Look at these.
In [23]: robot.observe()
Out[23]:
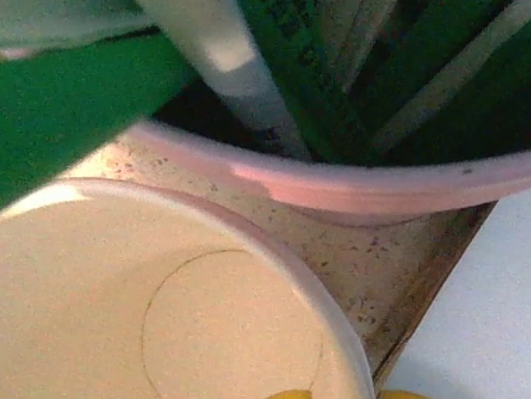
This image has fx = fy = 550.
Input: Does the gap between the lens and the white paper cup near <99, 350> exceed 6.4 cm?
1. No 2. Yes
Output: 2.
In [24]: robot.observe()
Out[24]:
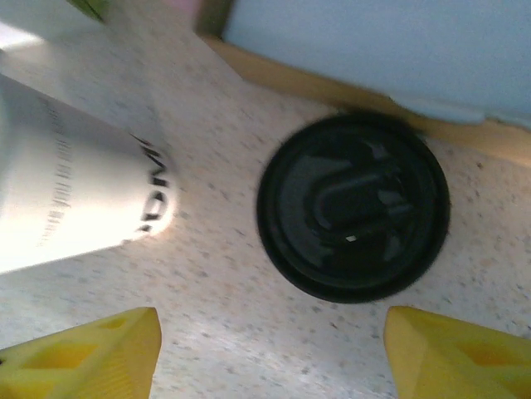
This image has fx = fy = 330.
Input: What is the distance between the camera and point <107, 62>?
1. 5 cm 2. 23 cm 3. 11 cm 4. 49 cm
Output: 2.
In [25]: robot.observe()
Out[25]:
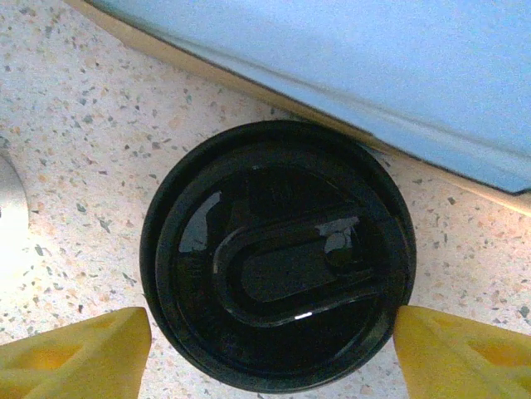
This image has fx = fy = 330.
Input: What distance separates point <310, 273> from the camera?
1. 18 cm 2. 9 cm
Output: 2.
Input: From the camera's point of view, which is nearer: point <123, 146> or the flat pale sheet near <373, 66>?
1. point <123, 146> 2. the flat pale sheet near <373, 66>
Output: 2.
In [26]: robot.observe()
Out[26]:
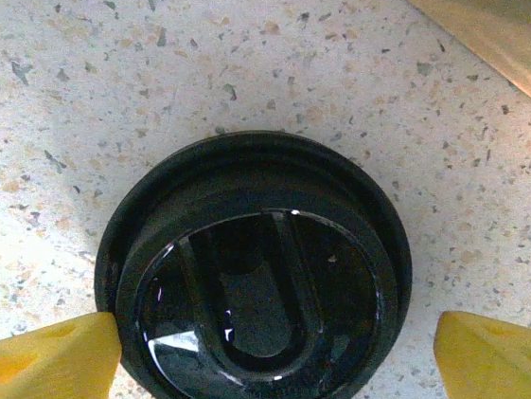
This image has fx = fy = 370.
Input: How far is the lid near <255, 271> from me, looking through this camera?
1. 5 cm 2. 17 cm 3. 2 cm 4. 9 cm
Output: 4.
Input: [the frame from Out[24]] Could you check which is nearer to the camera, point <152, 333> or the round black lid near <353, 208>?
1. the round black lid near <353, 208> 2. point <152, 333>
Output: 2.
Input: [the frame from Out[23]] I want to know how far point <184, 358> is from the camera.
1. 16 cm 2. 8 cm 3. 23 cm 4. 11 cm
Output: 1.
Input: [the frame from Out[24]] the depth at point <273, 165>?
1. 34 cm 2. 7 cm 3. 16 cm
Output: 3.
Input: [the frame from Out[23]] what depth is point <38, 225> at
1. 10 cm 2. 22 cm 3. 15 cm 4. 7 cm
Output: 1.
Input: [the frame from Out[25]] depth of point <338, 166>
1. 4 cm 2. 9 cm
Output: 2.
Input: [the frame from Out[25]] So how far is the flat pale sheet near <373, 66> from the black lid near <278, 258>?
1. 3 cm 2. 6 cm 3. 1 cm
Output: 2.
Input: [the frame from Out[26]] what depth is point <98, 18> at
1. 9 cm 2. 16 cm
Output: 1.
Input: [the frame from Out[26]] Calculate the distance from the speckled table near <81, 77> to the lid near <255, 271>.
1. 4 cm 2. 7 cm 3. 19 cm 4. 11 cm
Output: 2.
